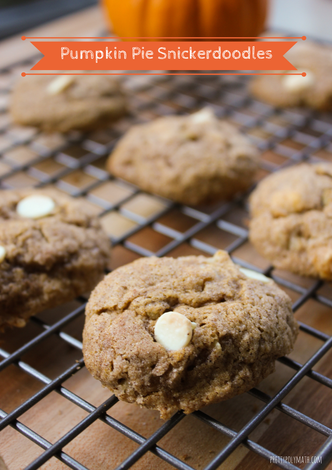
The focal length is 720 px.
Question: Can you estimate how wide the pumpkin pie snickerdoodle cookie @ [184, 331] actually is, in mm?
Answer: About 57 millimetres.

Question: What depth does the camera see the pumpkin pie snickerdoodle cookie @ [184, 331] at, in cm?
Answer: About 18.7 centimetres.

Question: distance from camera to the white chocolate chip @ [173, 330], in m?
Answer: About 0.187 metres.

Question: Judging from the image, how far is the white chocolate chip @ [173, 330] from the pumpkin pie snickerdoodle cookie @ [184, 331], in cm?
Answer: About 0.3 centimetres.

